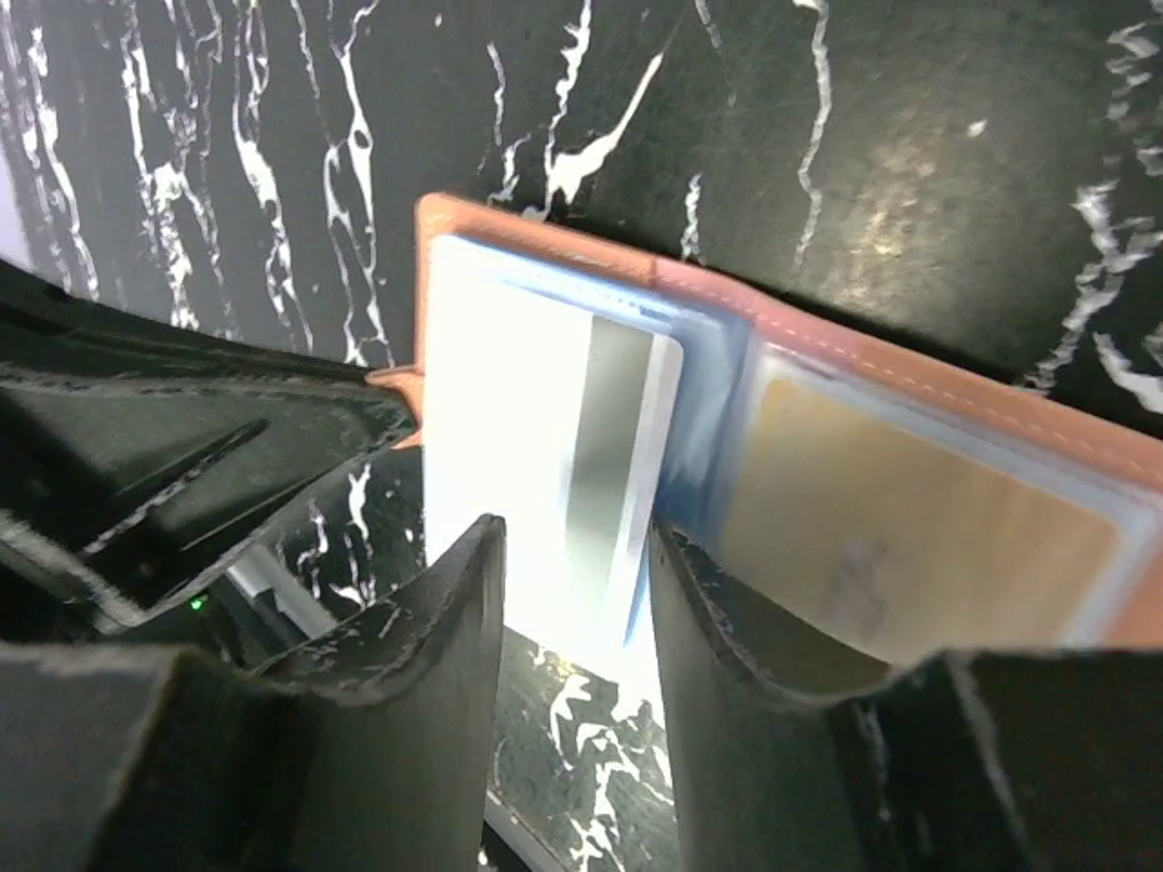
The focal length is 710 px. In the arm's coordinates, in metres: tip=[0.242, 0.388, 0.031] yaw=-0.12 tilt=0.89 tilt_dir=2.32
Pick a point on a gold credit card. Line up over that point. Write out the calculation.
Gold credit card: pixel (898, 544)
Where the gripper would land: (593, 529)
Error right in the picture ~ 0.059 m
Error up in the picture ~ 0.013 m, after correcting for the viewing angle (in raw pixels, the point is below the landing spot)
Picture right, in the arm's axes = (cos(yaw), sin(yaw)) = (cos(-0.12), sin(-0.12)) = (0.993, -0.120)
Picture up, in the arm's axes = (-sin(yaw), cos(yaw)) = (0.120, 0.993)
Move = error right * picture right + error up * picture up = 0.059 * (0.993, -0.120) + 0.013 * (0.120, 0.993) = (0.060, 0.006) m
Goal = tip + move = (0.242, 0.388) + (0.060, 0.006) = (0.302, 0.394) m
Distance to move = sqrt(0.060**2 + 0.006**2) = 0.060 m
Lined up already (within 0.02 m)? 0.060 >= 0.02, so no
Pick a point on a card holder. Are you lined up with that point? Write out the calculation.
Card holder: pixel (934, 507)
Where the gripper would land: (593, 529)
Error right in the picture ~ 0.063 m
Error up in the picture ~ 0.021 m
Picture right, in the arm's axes = (cos(yaw), sin(yaw)) = (cos(-0.12), sin(-0.12)) = (0.993, -0.120)
Picture up, in the arm's axes = (-sin(yaw), cos(yaw)) = (0.120, 0.993)
Move = error right * picture right + error up * picture up = 0.063 * (0.993, -0.120) + 0.021 * (0.120, 0.993) = (0.065, 0.013) m
Goal = tip + move = (0.242, 0.388) + (0.065, 0.013) = (0.307, 0.401) m
Distance to move = sqrt(0.065**2 + 0.013**2) = 0.066 m
Lined up (within 0.02 m)? 0.066 >= 0.02, so no
